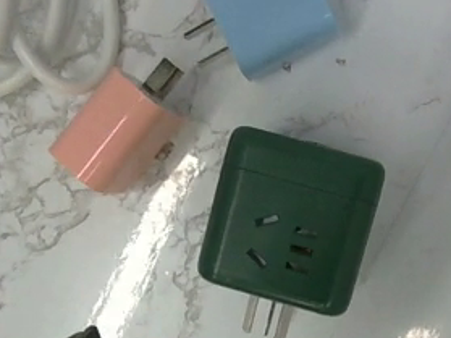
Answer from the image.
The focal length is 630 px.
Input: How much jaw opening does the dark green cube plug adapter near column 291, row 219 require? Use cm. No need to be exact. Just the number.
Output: 5
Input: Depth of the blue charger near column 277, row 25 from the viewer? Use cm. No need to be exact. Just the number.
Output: 24
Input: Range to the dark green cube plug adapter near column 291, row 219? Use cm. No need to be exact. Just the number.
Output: 22
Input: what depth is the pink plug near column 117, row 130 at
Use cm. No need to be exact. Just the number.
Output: 24
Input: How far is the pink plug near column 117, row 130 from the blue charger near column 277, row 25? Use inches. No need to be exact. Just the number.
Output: 3
